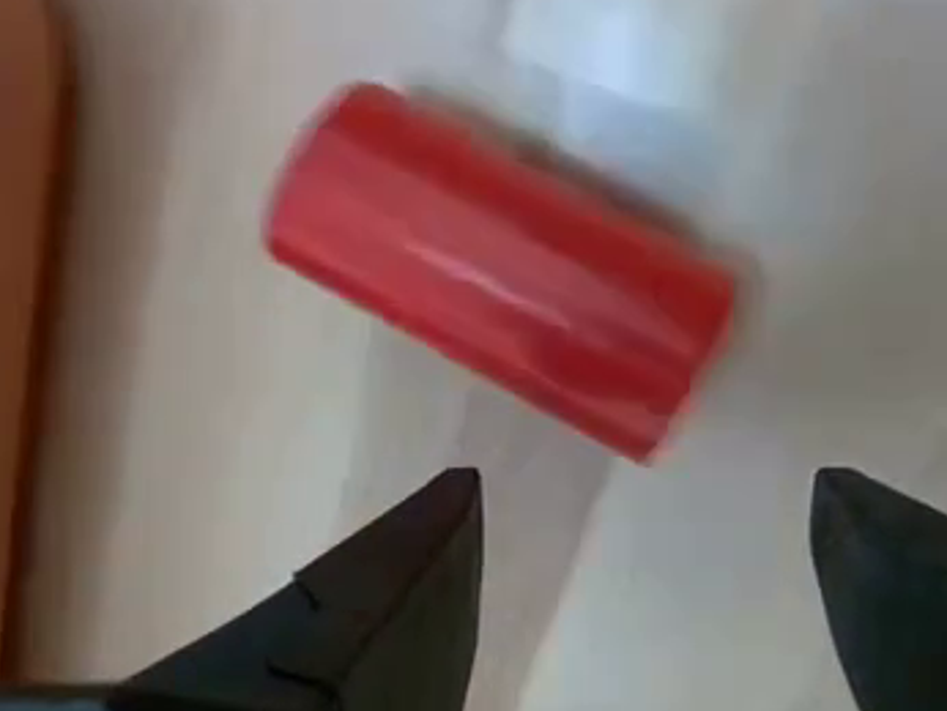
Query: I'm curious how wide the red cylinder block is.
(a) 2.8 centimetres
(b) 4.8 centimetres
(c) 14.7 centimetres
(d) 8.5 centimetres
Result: a
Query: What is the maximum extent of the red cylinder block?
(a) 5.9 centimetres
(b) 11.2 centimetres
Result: a
